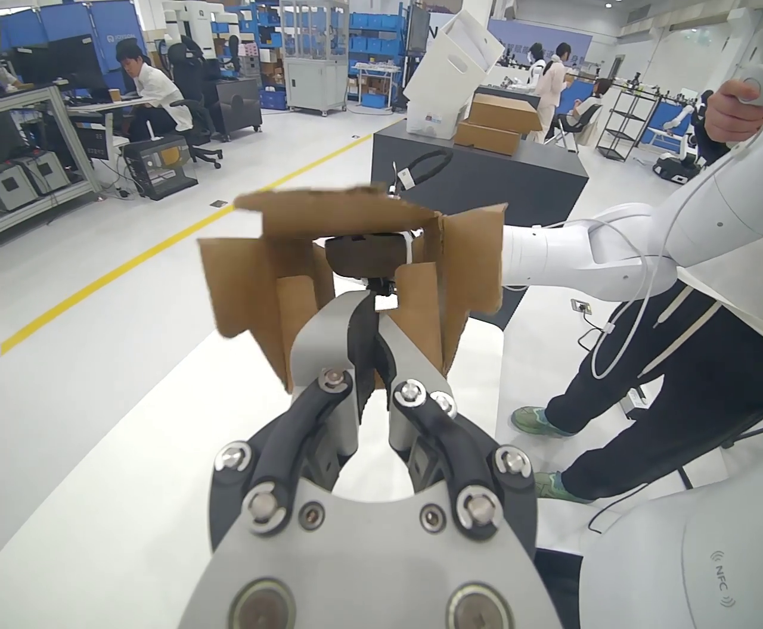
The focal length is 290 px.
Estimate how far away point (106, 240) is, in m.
1.953
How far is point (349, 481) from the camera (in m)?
0.423
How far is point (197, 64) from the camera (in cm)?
270.5
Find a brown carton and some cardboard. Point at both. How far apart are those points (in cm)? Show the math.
Brown carton: pixel (496, 112), depth ≈ 90.6 cm
Cardboard: pixel (486, 138), depth ≈ 95.1 cm
Offset across the image ≈ 6.7 cm
Depth offset = 95.1 - 90.6 = 4.5 cm
Straight-line distance = sqrt(offset across the image^2 + depth offset^2) = sqrt(6.7^2 + 4.5^2) = 8.1 cm
